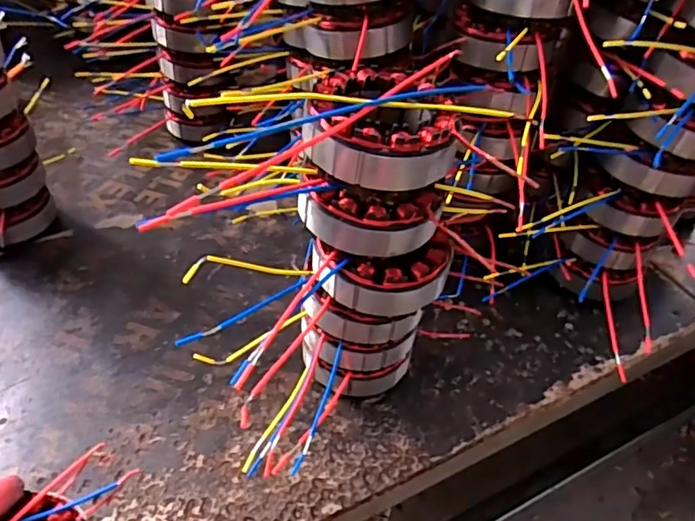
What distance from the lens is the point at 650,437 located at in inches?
39.53

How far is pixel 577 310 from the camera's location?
51.2 cm

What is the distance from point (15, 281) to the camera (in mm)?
490

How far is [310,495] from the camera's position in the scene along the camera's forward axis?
37.3 cm

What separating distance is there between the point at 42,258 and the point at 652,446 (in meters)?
1.035

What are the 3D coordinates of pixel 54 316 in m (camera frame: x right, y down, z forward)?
(-0.250, 0.048, 0.465)

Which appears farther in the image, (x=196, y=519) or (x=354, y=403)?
(x=354, y=403)

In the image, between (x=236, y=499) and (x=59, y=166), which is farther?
(x=59, y=166)

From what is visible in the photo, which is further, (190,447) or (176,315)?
(176,315)

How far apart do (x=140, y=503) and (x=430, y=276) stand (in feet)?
0.803

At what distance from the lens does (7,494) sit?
31.0 centimetres

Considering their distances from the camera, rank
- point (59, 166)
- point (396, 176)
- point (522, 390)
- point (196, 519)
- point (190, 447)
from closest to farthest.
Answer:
point (396, 176) → point (196, 519) → point (190, 447) → point (522, 390) → point (59, 166)

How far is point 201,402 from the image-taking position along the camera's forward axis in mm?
420

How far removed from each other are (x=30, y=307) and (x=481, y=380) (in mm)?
391

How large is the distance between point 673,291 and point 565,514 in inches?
21.17

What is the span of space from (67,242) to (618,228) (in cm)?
51.7

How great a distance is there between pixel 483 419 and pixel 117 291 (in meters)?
0.336

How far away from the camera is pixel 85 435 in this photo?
393 mm

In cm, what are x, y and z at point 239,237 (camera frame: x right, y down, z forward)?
(-11.1, -2.4, 55.9)

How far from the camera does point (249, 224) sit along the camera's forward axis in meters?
0.567

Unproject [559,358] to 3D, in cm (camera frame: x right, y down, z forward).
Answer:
(18.3, 8.4, 47.0)

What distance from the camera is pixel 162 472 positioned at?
0.379 meters

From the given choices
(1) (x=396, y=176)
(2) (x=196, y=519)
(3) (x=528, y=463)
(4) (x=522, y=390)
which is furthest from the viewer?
(3) (x=528, y=463)
